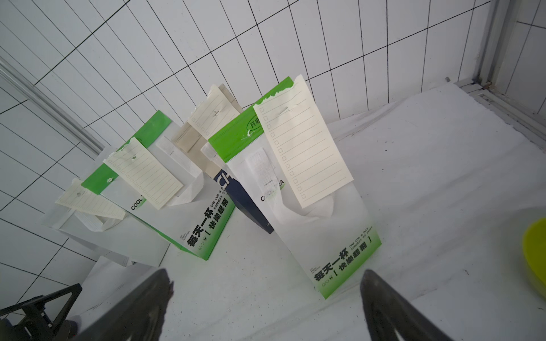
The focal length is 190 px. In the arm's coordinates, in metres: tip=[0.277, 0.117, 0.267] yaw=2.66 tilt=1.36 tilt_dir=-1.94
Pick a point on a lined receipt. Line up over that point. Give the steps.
Lined receipt: pixel (313, 166)
Where the gripper would land: below the image
Offset right in the image ≈ 0.030 m
Offset up in the image ≈ 0.145 m
Image right, in the arm's axes = (cos(yaw), sin(yaw)) = (cos(2.66), sin(2.66)) = (-0.886, 0.463)
Image up, in the arm's axes = (-sin(yaw), cos(yaw)) = (-0.463, -0.886)
Move = offset right × image right + offset up × image up = 0.030 × (-0.886, 0.463) + 0.145 × (-0.463, -0.886) = (-0.094, -0.115) m
Goal = tip + move = (0.277, 0.117) + (-0.094, -0.115) = (0.183, 0.002) m
Distance to move = √((-0.094)² + (-0.115)²) = 0.149 m
Lined up before moving (within 0.02 m)? 0.149 ≥ 0.02, so no
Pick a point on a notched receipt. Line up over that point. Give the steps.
Notched receipt: pixel (215, 112)
Where the gripper would land: below the image
Offset right in the image ≈ -0.091 m
Offset up in the image ≈ 0.254 m
Image right, in the arm's axes = (cos(yaw), sin(yaw)) = (cos(2.66), sin(2.66)) = (-0.886, 0.463)
Image up, in the arm's axes = (-sin(yaw), cos(yaw)) = (-0.463, -0.886)
Move = offset right × image right + offset up × image up = -0.091 × (-0.886, 0.463) + 0.254 × (-0.463, -0.886) = (-0.037, -0.267) m
Goal = tip + move = (0.277, 0.117) + (-0.037, -0.267) = (0.240, -0.150) m
Distance to move = √((-0.037)² + (-0.267)²) = 0.270 m
Lined up before moving (within 0.02 m)? 0.270 ≥ 0.02, so no
